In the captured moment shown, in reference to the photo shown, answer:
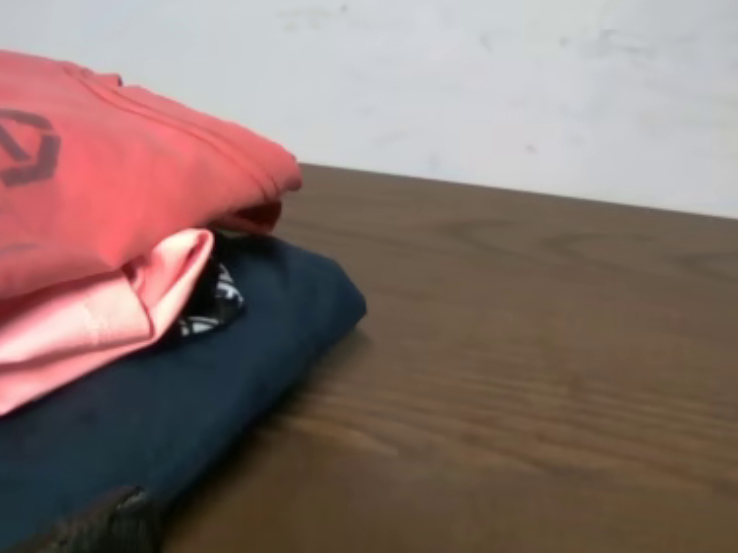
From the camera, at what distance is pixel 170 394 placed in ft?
0.870

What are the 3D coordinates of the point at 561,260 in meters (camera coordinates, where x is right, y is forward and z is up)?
(0.153, 0.492, 0.013)

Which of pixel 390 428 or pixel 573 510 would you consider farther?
pixel 390 428

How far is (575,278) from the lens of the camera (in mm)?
472

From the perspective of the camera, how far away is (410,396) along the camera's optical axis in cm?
35.9

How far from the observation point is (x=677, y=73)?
0.519m

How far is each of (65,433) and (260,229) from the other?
13.9 cm

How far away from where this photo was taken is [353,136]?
0.614 m

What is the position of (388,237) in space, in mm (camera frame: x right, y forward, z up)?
(18, 518, 31)

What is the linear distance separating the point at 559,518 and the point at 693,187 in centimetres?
40.1

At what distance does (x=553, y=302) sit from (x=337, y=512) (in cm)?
22.6

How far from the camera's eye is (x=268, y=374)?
11.73 inches

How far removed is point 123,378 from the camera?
0.260 metres

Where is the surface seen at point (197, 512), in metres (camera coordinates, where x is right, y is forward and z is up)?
(-0.075, 0.295, -0.105)

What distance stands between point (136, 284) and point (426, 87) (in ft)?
1.251

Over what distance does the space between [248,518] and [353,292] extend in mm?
120

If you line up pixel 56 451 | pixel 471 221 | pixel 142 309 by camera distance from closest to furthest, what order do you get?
pixel 56 451, pixel 142 309, pixel 471 221

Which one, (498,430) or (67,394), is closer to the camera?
(67,394)

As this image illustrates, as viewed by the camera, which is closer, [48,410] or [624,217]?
[48,410]

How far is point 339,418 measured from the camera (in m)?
0.344

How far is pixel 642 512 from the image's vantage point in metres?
0.290

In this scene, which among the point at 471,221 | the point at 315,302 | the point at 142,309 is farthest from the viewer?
the point at 471,221

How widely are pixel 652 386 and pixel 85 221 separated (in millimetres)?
309
